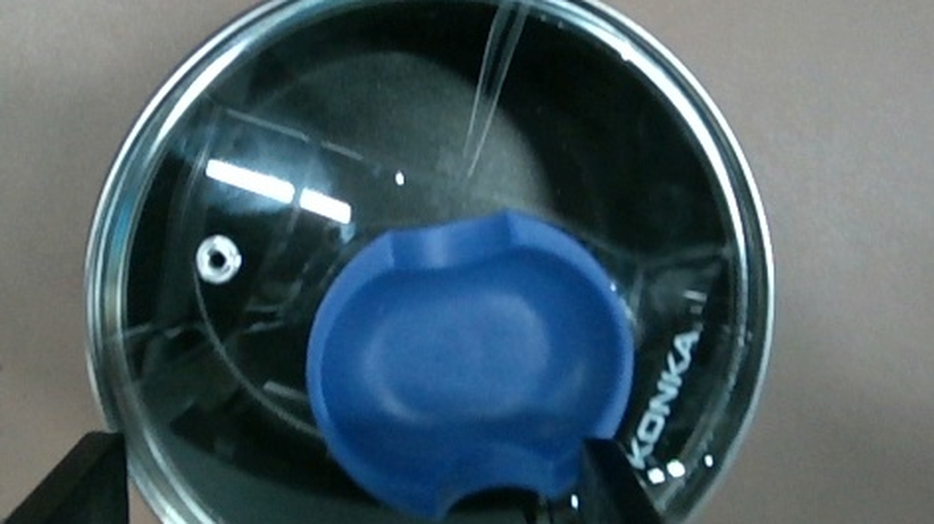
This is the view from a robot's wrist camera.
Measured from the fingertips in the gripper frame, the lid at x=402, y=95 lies 0 inches to the right, 3 inches up and 4 inches forward.
